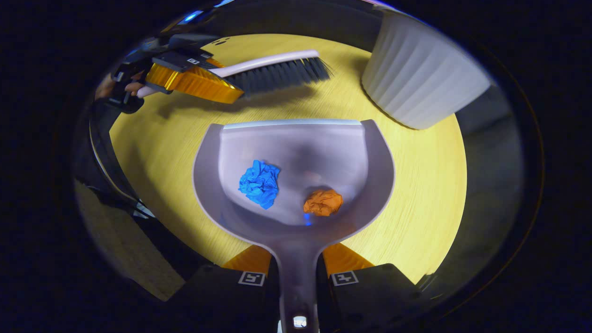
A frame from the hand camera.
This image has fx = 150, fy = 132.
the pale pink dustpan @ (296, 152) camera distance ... 0.175 m
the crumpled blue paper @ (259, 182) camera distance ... 0.165 m
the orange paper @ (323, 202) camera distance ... 0.151 m
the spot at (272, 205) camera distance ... 0.162 m
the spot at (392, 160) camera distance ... 0.131 m
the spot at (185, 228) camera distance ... 0.170 m
